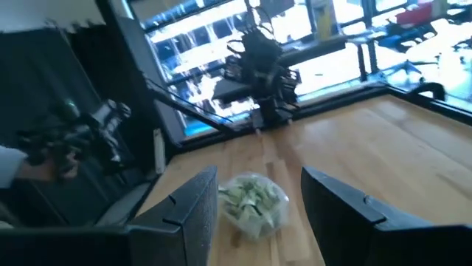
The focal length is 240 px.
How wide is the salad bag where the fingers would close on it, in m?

0.096 m

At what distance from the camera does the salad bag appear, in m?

0.380 m

